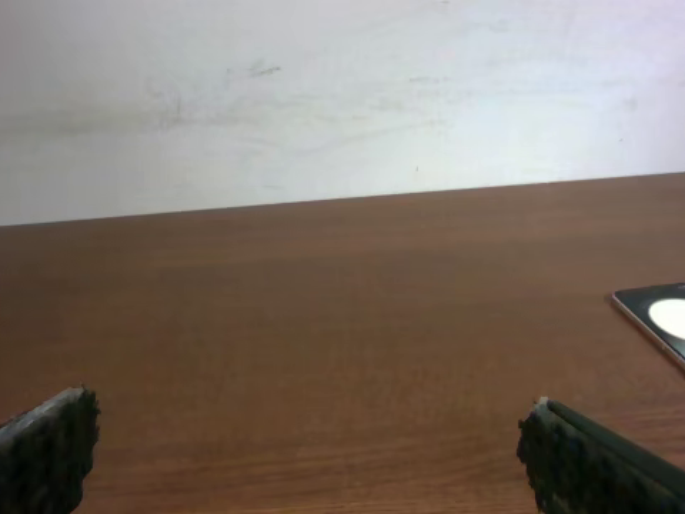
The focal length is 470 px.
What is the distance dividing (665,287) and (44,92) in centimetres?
67.7

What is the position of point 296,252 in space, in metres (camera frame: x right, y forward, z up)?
(-0.050, 0.495, 0.005)

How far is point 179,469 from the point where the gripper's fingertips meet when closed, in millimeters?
220

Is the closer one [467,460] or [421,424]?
[467,460]

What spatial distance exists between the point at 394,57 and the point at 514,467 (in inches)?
17.61

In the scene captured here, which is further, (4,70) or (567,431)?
(4,70)

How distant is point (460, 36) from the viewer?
1.756ft

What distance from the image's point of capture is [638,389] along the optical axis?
0.314 metres

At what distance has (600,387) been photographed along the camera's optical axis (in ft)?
1.038

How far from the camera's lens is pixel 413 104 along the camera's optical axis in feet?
1.870

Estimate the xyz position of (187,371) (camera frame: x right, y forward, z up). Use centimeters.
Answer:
(-11.7, 34.4, -8.7)

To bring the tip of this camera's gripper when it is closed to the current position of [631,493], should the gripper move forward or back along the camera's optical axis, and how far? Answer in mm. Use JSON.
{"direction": "back", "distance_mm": 24}

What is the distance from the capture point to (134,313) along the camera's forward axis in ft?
1.349

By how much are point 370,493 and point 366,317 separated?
0.159 metres

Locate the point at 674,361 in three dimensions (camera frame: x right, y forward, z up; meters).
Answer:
(0.233, 0.335, -0.074)

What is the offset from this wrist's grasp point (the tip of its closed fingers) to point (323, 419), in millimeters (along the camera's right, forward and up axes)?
(-7, 207, -72)

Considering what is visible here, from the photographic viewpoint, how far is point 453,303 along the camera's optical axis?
0.405 metres

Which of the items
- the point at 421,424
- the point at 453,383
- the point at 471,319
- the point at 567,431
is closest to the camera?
the point at 567,431

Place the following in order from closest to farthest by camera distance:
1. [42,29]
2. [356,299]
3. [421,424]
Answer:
[421,424]
[356,299]
[42,29]

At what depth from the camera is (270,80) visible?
0.544 metres

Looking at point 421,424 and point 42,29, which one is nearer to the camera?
point 421,424

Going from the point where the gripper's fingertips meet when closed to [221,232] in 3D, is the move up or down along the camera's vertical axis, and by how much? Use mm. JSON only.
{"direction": "up", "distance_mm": 64}

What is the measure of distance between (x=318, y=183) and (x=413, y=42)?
7.97 inches

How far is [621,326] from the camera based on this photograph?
0.370m

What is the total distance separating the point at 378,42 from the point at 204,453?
1.518ft

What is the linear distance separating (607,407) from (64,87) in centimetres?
62.0

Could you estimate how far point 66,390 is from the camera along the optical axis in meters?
0.330
